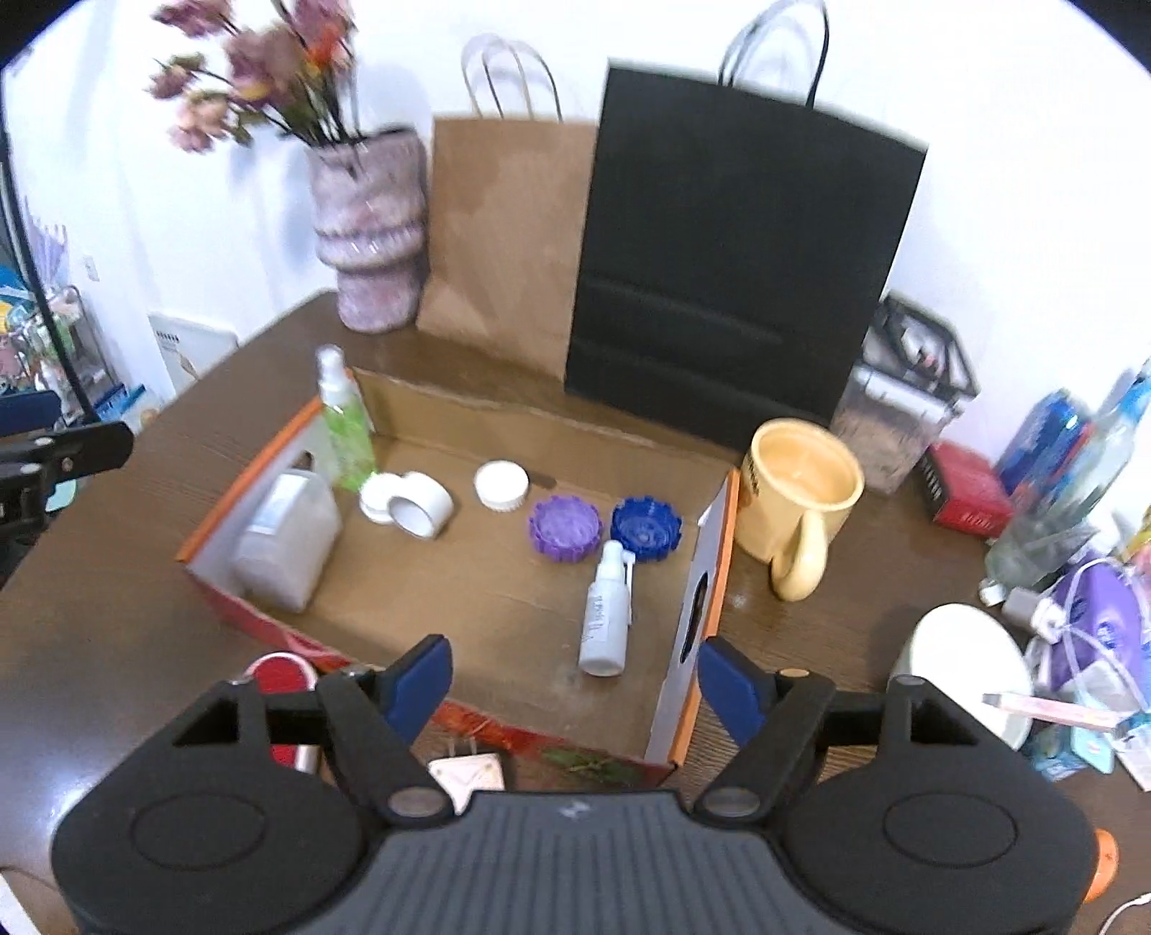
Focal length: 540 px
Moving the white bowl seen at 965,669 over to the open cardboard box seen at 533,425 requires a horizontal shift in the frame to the left.
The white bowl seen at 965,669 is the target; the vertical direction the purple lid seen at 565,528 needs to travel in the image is down.
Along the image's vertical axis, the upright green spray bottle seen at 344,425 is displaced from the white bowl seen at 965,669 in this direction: up.
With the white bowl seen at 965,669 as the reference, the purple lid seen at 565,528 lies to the left in the picture.
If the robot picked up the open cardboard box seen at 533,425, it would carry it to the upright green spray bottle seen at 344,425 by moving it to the left in the frame.
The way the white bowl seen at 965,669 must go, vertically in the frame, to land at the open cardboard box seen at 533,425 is up.
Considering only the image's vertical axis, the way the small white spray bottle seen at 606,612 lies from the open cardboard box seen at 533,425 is down.
